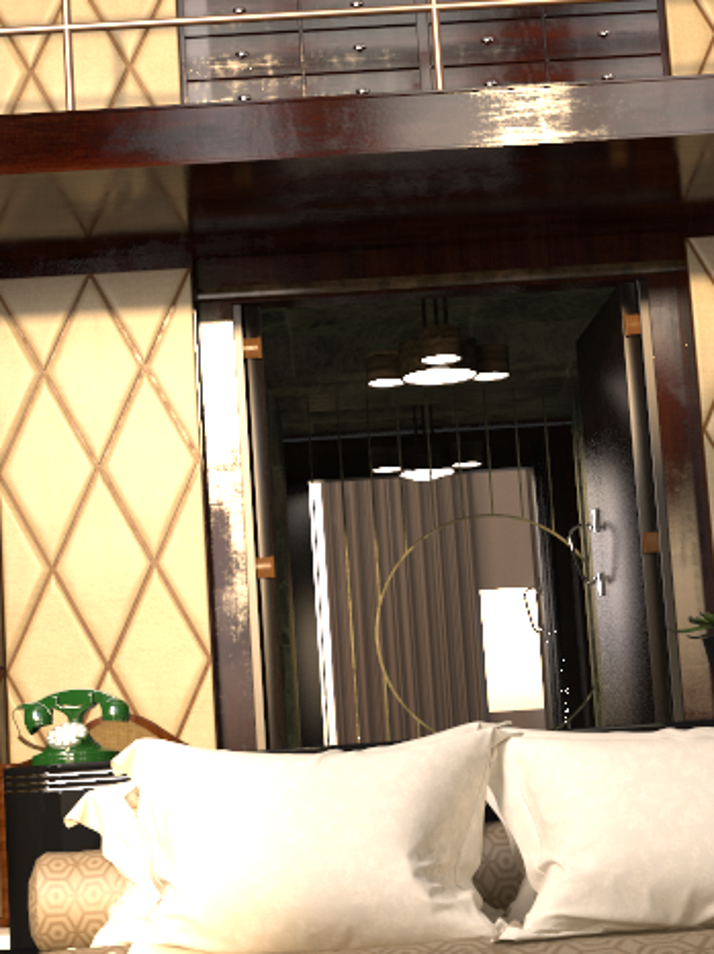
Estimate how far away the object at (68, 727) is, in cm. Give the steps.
Edge pixels: (21, 716), (130, 716)
Physical size ~ 19.1 cm
Apparent size = 130 - 21 = 109 px
Focal length ~ 1810 px
Distance from the camera = focal length * physical size / apparent size = 1810 * 19.1 / 109 = 317.2 cm
